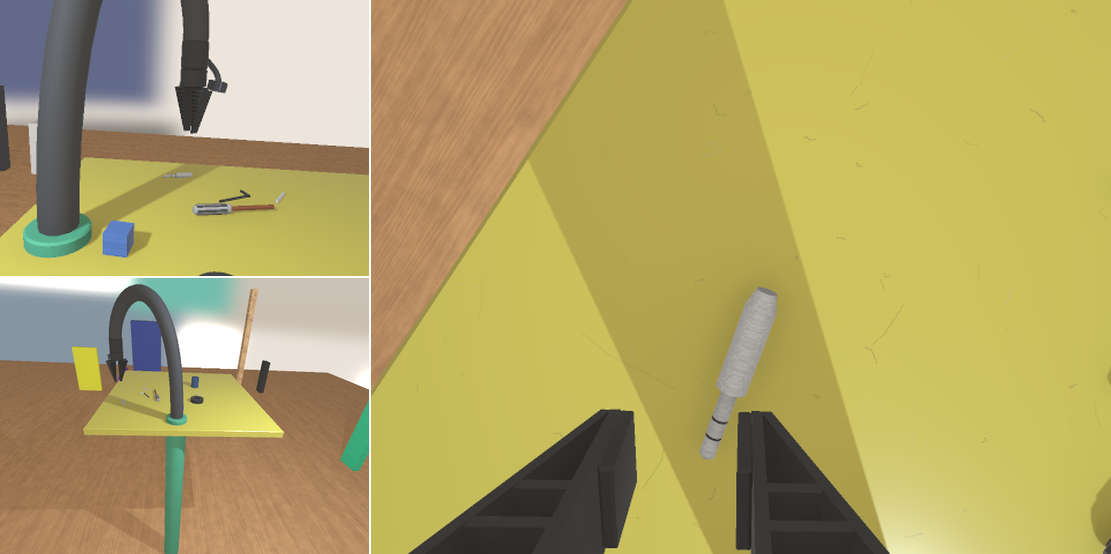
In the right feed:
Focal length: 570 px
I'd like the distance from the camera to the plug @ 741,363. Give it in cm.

20.1

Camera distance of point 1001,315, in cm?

20.7

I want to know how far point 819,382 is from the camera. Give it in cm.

21.5

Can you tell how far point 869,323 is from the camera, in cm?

20.9

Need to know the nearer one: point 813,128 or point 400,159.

point 813,128

